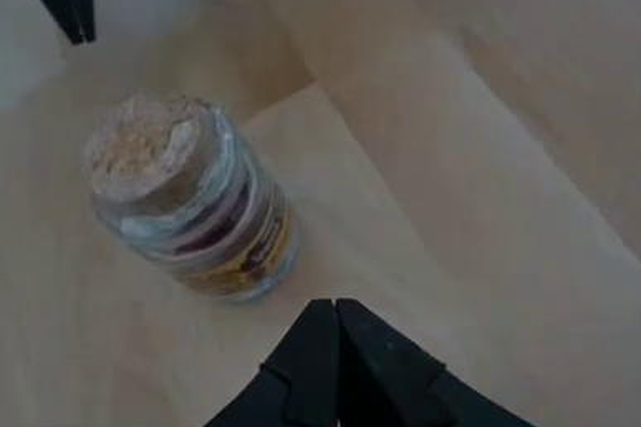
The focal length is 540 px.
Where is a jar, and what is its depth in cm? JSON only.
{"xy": [187, 202], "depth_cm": 11.9}
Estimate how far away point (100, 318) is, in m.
0.182
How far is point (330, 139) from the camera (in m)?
0.182
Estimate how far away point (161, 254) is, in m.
0.129
